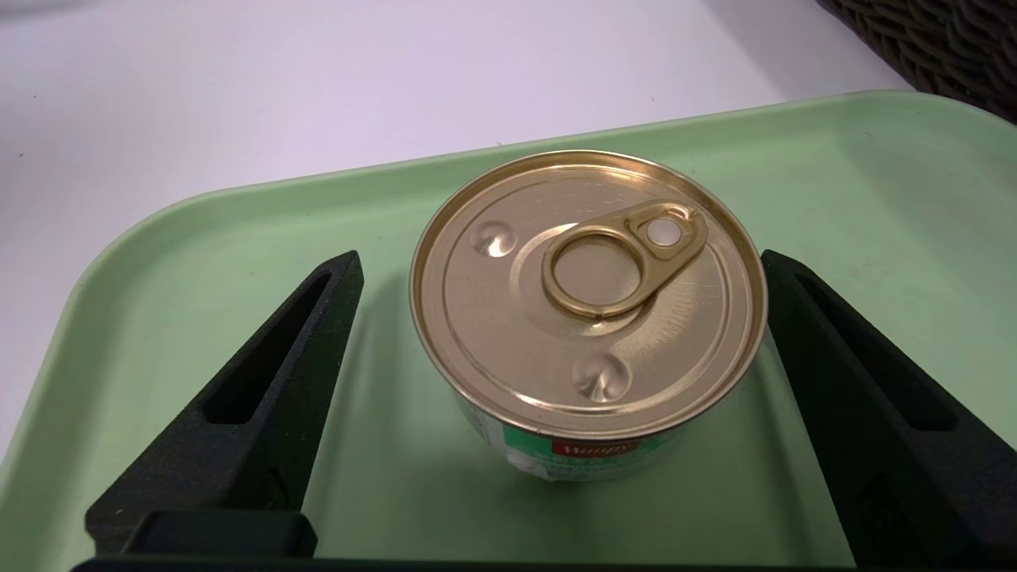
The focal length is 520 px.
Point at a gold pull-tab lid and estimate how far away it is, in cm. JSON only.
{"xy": [658, 227], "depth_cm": 10.6}
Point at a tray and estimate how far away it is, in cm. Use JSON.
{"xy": [863, 179], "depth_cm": 16.0}
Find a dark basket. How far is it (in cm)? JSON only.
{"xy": [944, 40], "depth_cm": 17.4}
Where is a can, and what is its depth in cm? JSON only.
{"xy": [588, 283], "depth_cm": 10.0}
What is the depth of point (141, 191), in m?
0.175
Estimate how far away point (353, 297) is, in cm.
11.6
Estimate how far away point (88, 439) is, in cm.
12.0
